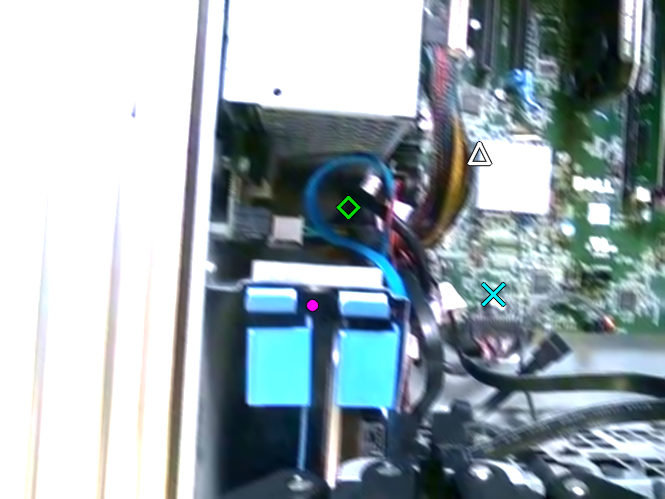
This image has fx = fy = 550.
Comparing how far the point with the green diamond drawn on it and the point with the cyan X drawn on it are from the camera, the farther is the point with the cyan X drawn on it.
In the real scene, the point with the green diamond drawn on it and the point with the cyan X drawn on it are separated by 0.12 metres, point to point.
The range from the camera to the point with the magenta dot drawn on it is 0.19 metres.
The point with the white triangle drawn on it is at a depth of 0.32 metres.
